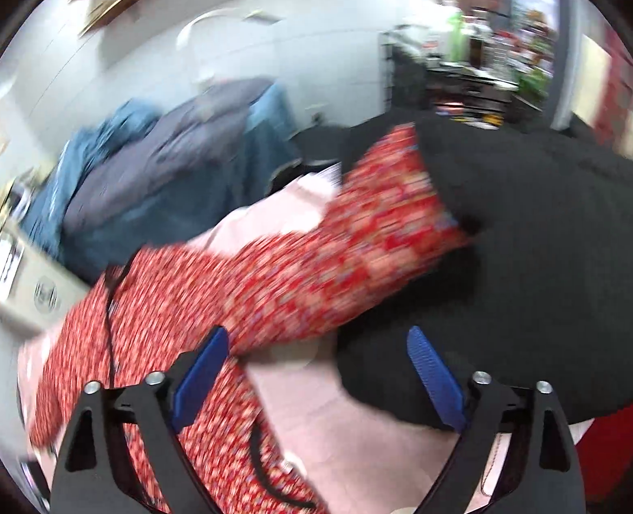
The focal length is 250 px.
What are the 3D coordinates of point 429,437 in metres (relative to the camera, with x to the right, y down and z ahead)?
(0.145, 0.229, 0.236)

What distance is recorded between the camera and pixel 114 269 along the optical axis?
1.475 ft

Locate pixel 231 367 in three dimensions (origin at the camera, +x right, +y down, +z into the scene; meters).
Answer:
(-0.121, 0.156, 0.317)

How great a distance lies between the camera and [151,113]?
3.278ft

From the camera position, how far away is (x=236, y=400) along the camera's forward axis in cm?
29.0

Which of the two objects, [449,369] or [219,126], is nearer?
[449,369]

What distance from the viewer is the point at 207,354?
0.293 feet

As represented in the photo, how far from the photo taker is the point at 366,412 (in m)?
0.28

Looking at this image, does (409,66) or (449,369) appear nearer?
(449,369)

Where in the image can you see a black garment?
(521, 258)

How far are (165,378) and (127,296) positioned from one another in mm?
463

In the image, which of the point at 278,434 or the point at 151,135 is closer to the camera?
the point at 278,434

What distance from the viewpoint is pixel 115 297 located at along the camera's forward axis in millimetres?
393

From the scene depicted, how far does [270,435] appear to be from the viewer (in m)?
0.27

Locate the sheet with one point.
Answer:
(358, 441)

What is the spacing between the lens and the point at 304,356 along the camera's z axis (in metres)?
0.34

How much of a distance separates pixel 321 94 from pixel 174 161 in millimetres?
814

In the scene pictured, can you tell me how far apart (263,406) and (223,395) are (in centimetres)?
5.7

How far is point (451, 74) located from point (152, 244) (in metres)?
1.25
